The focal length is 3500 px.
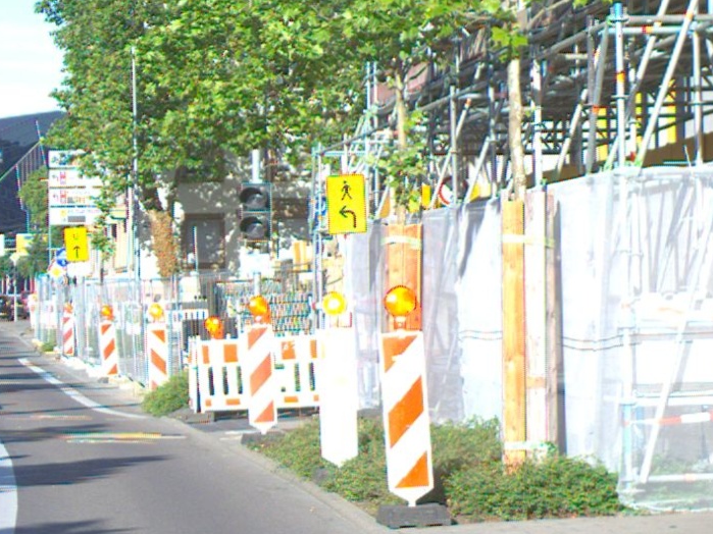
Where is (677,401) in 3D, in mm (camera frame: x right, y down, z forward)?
(2101, 878, 23036)

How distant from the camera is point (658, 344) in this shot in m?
23.1

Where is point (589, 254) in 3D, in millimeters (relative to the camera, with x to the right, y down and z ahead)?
(1690, -93, 25569)

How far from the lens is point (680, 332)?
23224mm

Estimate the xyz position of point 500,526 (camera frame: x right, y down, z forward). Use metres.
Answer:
(0.90, 1.62, 21.93)

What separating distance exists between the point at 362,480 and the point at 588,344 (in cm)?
305

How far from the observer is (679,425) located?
2303 cm

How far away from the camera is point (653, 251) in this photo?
75.5 ft

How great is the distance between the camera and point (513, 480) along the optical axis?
23.4 meters

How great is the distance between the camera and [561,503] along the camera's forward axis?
910 inches

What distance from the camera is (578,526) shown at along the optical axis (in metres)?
21.9

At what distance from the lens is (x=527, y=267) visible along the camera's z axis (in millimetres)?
29001

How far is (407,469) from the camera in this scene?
25878mm
